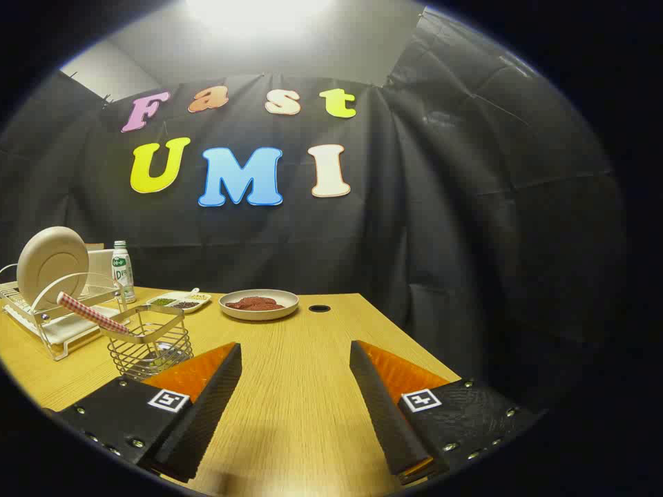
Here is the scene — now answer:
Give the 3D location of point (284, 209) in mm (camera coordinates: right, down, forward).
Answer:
(-178, -176, 856)

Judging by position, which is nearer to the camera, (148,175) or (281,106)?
(148,175)

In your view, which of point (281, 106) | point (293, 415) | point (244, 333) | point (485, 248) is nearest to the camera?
point (293, 415)

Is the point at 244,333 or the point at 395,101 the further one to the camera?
the point at 395,101

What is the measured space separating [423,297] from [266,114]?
1156 millimetres

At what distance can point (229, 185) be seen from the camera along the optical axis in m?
0.81

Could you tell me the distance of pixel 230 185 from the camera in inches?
31.97

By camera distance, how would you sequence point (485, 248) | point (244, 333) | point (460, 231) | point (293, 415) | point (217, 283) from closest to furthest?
point (293, 415), point (244, 333), point (485, 248), point (460, 231), point (217, 283)

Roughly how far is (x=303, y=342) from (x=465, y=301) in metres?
0.60

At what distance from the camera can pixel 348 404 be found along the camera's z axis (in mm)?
164

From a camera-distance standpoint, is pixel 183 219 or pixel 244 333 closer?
pixel 244 333

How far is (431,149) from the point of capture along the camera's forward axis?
0.78 meters

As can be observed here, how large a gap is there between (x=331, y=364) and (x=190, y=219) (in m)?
0.81

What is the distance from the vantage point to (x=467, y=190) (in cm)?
63.5

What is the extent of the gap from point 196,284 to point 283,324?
550 millimetres

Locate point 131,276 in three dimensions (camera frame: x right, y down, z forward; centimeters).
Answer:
(-57.3, 8.8, 46.1)

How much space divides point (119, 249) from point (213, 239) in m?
0.39

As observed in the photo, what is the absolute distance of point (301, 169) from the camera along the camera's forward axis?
89.0 cm

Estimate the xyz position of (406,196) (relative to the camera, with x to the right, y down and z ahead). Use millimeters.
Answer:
(325, -255, 913)

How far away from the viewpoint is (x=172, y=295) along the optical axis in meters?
0.50

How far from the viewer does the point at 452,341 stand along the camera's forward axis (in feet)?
2.14

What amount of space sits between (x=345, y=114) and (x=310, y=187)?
21.54 inches

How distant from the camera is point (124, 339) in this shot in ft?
0.42
